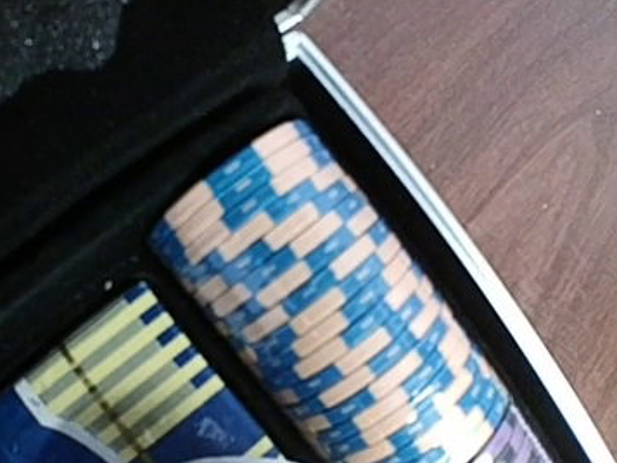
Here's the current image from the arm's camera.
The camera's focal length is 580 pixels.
(1) How far does the camera sit from pixel (484,232), in centimetres? Leave out the unit.
Solution: 16.1
(2) How far is it from pixel (6,31) over to pixel (479,272), in centimetres? Leave out the unit.
Solution: 9.9
(3) How far away from the viewer does pixel (396,2) sit, in centimetres? Leave out the unit.
Solution: 17.0
(4) depth from camera for pixel (436,107)
I need it in centimetres. Leave out the unit.
Solution: 16.5
(5) If I'm looking through this camera, how far away is pixel (375,244), in centimetres? Leave out the unit.
Solution: 10.3
(6) How far away from the viewer does pixel (6,31) sit, in centimetres? Leave out the unit.
Solution: 6.9
(7) Which has the larger depth value, pixel (0,391) or pixel (479,272)?
Solution: pixel (479,272)
